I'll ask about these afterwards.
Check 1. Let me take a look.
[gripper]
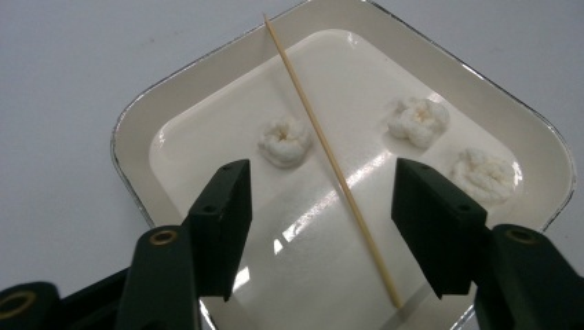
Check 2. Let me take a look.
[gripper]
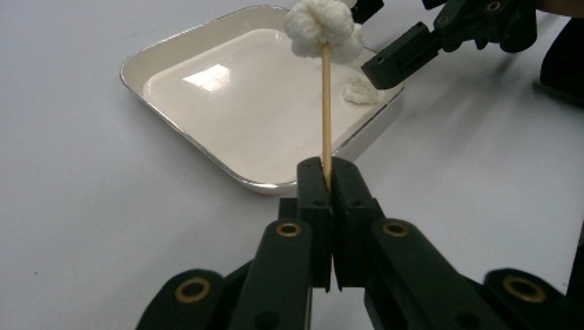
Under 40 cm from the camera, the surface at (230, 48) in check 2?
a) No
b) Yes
b
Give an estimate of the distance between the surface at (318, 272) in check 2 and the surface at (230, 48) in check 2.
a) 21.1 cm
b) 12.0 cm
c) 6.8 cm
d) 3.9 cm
a
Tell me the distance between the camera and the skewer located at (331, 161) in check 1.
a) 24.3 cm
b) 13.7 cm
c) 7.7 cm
b
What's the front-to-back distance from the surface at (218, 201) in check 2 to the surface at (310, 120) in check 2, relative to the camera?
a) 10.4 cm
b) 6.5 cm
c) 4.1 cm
c
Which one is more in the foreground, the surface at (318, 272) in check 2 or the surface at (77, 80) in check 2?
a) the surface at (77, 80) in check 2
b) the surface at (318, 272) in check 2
b
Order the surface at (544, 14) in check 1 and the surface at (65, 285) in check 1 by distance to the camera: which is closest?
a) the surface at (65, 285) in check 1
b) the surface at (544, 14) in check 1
a
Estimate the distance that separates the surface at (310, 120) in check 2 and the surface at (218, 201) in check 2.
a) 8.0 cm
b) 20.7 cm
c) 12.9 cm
a
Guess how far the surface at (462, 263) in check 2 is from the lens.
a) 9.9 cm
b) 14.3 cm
b
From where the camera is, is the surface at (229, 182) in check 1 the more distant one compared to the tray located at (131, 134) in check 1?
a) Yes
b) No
b
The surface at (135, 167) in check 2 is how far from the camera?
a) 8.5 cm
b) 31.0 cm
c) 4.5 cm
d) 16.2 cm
d
